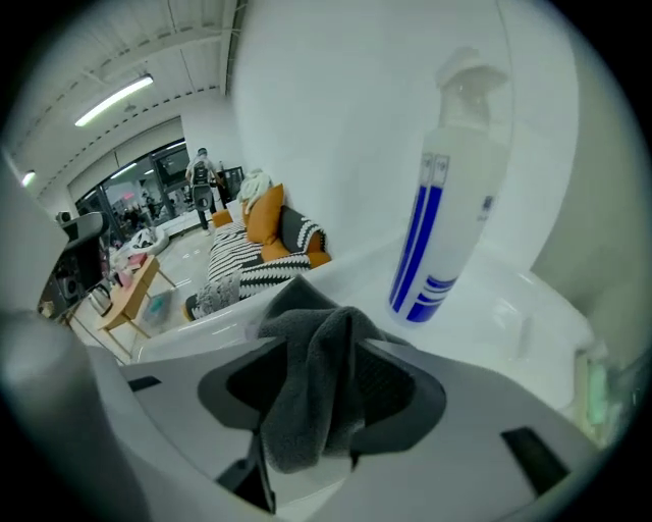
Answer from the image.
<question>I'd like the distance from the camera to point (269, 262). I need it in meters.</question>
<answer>Approx. 0.637 m</answer>
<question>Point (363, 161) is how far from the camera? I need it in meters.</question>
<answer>Approx. 0.338 m</answer>
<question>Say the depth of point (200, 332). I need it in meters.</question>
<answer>Approx. 0.150 m</answer>
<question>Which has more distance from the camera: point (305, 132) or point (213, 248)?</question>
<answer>Point (213, 248)</answer>
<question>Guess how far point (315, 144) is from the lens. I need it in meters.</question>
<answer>Approx. 0.472 m</answer>
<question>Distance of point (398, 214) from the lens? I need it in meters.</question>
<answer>Approx. 0.316 m</answer>
